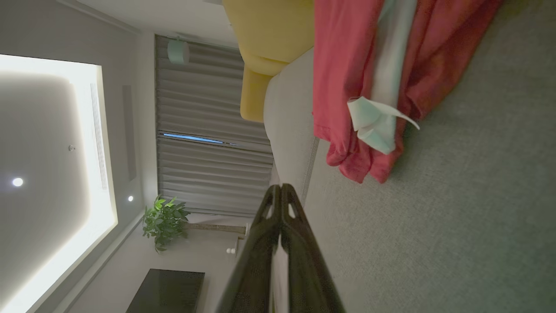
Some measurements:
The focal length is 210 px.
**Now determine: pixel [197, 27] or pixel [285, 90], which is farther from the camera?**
pixel [197, 27]

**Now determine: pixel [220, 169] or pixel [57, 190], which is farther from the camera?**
pixel [220, 169]

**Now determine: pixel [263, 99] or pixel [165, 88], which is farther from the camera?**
pixel [165, 88]

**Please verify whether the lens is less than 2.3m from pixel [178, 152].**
no

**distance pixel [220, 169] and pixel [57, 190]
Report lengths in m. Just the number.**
2.21

